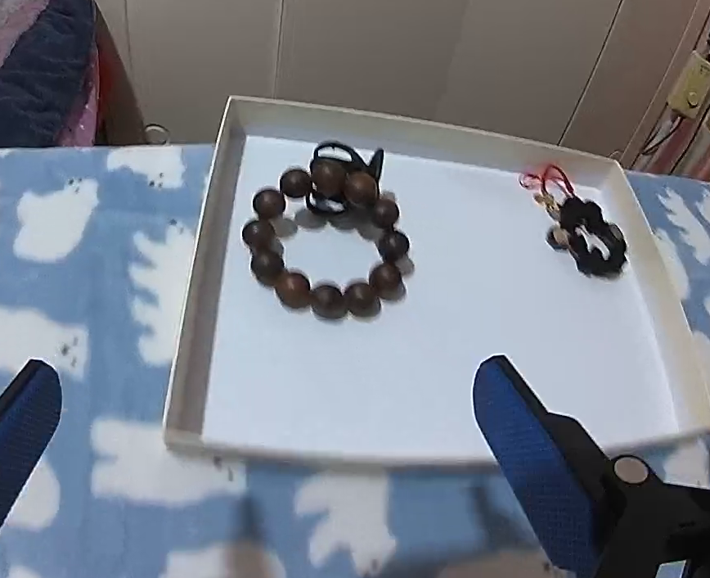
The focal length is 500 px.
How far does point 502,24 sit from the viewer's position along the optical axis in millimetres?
1015

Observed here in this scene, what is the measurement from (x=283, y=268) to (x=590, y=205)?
25.2 centimetres

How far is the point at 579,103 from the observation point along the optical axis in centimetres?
123.6

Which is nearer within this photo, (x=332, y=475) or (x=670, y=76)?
(x=332, y=475)

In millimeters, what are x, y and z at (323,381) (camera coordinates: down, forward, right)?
(50, 270, -16)

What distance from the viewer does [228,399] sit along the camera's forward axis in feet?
0.828

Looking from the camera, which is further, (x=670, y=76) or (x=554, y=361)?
(x=670, y=76)

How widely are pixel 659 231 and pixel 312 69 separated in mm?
855

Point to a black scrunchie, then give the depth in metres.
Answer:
[591, 237], 0.383 metres

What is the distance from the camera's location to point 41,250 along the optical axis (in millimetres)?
266

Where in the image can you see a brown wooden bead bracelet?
(325,246)

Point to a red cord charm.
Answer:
(545, 180)

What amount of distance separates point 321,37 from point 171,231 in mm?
844

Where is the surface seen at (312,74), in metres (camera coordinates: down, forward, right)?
(-0.476, 1.056, -0.086)

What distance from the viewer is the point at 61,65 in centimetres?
71.1

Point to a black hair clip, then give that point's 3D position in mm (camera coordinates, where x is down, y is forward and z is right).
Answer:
[374,167], at (-74, 306, 13)

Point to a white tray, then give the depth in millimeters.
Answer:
[665,295], 335 millimeters

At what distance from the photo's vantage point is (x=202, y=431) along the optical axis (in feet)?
0.783

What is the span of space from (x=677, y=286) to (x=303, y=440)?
343mm

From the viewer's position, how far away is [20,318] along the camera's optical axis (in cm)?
23.9

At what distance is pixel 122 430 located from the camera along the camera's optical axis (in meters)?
0.227

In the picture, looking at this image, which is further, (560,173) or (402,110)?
(402,110)
